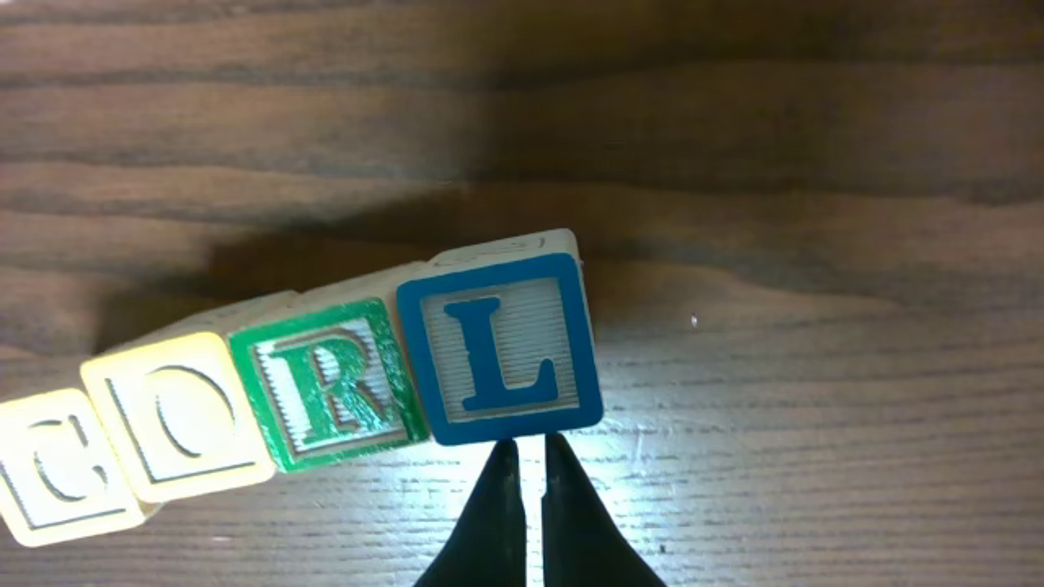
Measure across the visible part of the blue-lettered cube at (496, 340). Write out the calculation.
Real size ~ 3.0 cm
Edge pixels: (409, 355), (590, 325)
Size in the image = sqrt((590 - 409)**2 + (355 - 325)**2) = 183 px
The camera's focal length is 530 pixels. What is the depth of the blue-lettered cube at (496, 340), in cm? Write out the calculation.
Distance = focal length * real size / size in the image = 530 * 3.0 / 183 = 8.7 cm
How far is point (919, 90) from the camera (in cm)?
9.9
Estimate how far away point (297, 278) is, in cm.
11.9
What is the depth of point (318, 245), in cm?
11.7
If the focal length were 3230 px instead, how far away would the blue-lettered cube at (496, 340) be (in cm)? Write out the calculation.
Distance = focal length * real size / size in the image = 3230 * 3.0 / 183 = 53.0 cm
